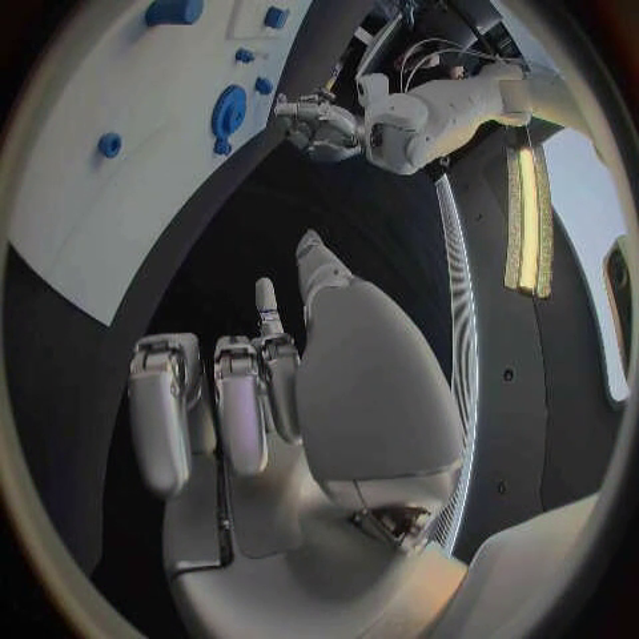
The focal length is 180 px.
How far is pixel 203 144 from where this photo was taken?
0.16 metres

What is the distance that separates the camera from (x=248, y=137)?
258 millimetres

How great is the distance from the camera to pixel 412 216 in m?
1.31

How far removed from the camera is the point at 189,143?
0.14 meters

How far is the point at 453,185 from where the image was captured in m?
1.71

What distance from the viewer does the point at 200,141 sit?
15.4 centimetres

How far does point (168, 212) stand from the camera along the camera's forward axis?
17.2cm

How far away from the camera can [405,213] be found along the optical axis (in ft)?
4.13
